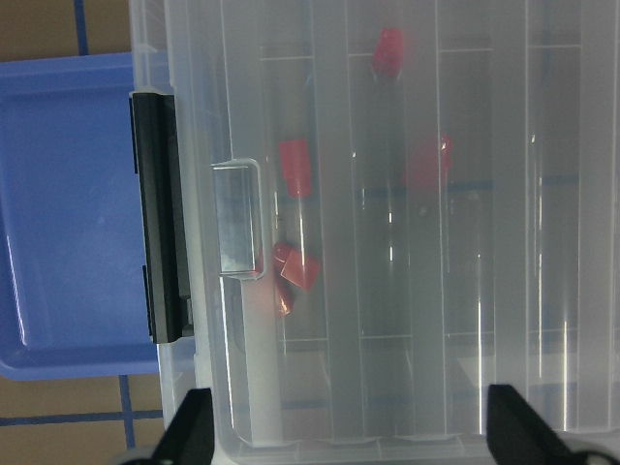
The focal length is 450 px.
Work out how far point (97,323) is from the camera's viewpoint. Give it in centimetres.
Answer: 49.6 cm
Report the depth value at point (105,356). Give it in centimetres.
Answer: 48.8 cm
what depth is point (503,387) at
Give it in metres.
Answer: 0.138 m
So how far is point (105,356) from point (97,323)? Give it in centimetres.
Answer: 3.8 cm
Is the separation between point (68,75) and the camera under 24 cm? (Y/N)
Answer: N
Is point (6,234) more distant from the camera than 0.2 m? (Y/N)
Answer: Y
